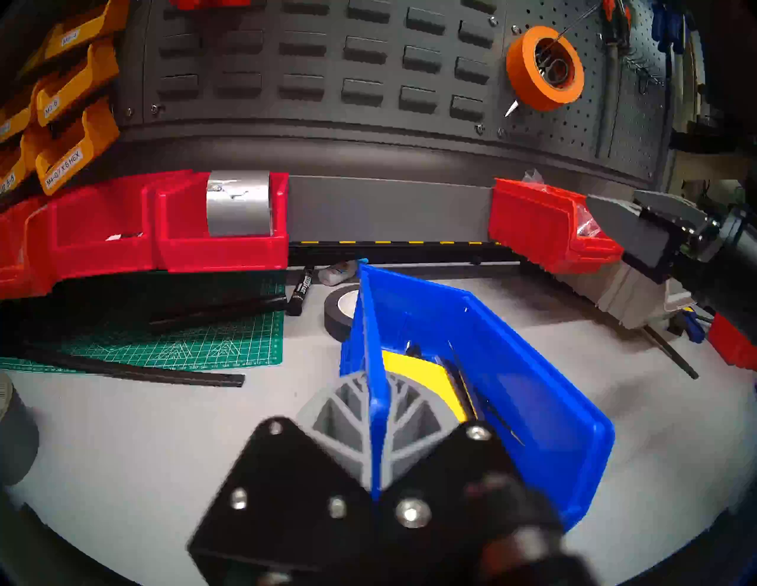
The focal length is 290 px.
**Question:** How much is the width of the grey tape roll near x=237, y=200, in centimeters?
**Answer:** Best guess: 5.0 centimeters.

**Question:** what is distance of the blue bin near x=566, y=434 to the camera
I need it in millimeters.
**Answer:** Close to 115 millimeters.

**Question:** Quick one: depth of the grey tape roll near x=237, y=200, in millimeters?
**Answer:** 220 millimeters, roughly.

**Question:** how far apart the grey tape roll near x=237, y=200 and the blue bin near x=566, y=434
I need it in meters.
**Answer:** That's roughly 0.261 meters.

